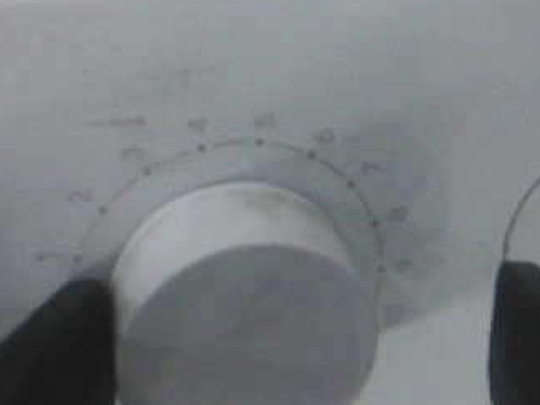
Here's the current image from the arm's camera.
Let me know the depth of the white numbered dial at [240, 314]. Roughly is fine. Say it as you would aloud.
four inches

Checking: how far is the spot at [293, 78] from my camera right now? Roughly is fine. Say it as you would aloud.
five inches

More than 11 inches between the camera and the spot at [307, 214]? True or false?
false

Please report the distance between the lens and the spot at [73, 12]. Roughly is fine. Say it as you would aloud.
four inches

Any idea how far the white numbered dial at [240, 314] is from the spot at [76, 209]? Roughly is fine. Say it as you would aloud.
one inch

What is the depth value of the spot at [250, 66]? Roughly is fine. Say it as you would aloud.
four inches

Please tell me the depth of the spot at [17, 255] as seen from the camera. Roughly is fine. Say it as you would aloud.
five inches

